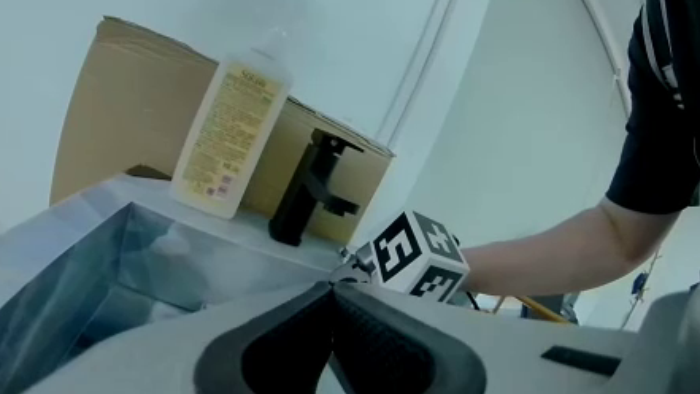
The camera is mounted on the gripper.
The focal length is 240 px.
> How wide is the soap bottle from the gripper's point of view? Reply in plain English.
About 9.3 centimeters, judging by the image.
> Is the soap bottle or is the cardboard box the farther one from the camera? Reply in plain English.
The cardboard box is the farther one.
